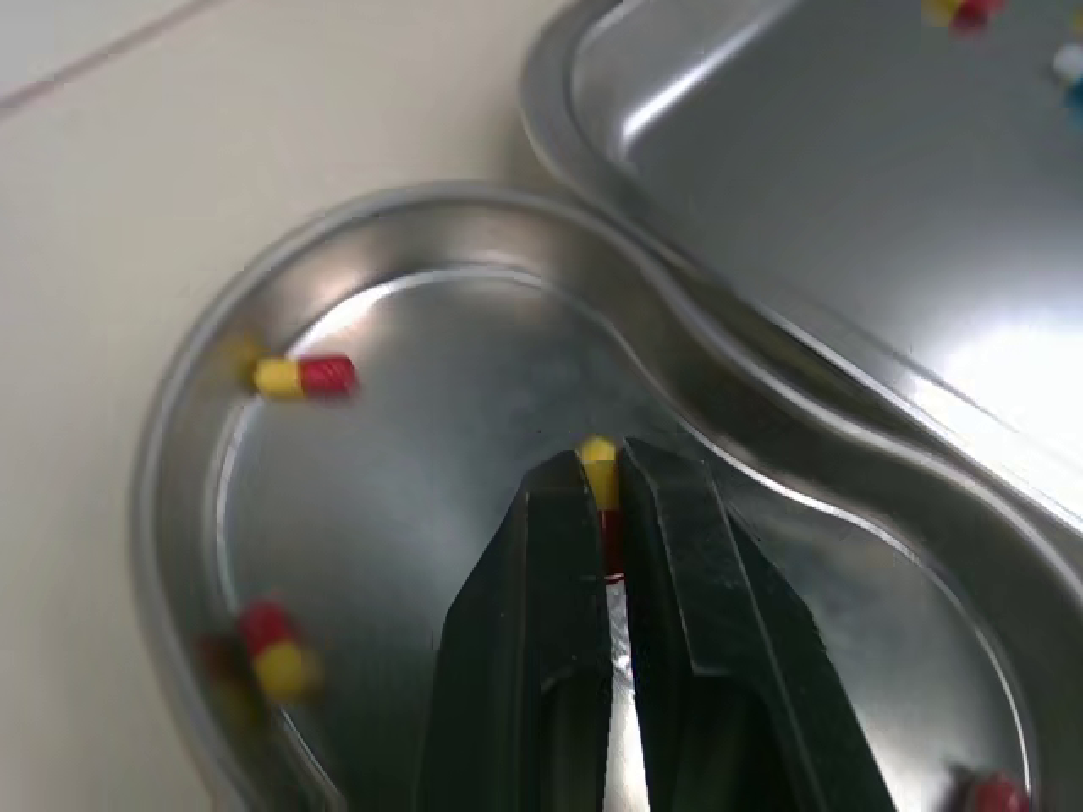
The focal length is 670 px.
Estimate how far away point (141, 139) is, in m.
0.172
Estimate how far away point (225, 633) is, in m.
0.110
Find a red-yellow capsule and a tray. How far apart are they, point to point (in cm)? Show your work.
Red-yellow capsule: pixel (313, 376), depth ~ 13.7 cm
Tray: pixel (510, 330), depth ~ 14.9 cm
Offset in the image plane ~ 4.1 cm
Depth offset = 14.9 - 13.7 = 1.2 cm
Distance = sqrt(offset in the image plane**2 + depth offset**2) = sqrt(4.1**2 + 1.2**2) = 4.3 cm
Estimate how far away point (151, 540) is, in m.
0.109
